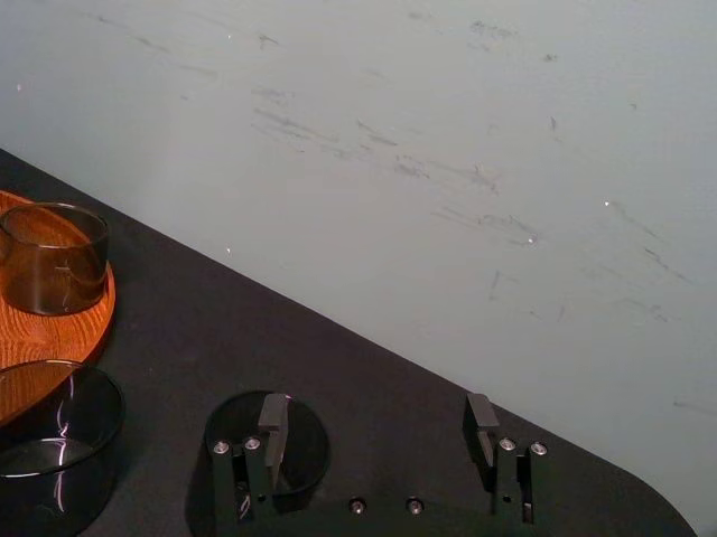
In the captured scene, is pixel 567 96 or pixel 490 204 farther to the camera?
pixel 490 204

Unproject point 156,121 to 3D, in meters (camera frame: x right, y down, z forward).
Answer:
(-0.206, -0.156, 0.442)

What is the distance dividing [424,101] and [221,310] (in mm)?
250

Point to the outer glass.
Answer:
[309, 452]

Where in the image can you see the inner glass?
[49, 436]

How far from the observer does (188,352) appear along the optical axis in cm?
33.3

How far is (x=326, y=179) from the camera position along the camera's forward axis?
40.8 centimetres

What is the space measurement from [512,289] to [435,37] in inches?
8.59

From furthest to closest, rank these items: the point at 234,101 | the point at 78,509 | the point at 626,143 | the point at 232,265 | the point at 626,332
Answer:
the point at 232,265 > the point at 234,101 > the point at 626,332 > the point at 626,143 > the point at 78,509

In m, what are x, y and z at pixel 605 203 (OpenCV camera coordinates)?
(0.194, -0.057, 0.347)

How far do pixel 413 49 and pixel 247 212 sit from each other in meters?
0.217

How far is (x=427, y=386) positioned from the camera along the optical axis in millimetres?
399

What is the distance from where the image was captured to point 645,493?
1.235 feet

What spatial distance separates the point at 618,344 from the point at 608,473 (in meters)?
0.115

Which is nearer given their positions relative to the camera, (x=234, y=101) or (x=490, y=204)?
(x=490, y=204)

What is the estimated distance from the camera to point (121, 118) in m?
0.454

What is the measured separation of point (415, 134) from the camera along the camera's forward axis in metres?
0.372

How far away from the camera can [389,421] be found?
34.4 cm

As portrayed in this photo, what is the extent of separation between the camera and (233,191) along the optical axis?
1.446ft
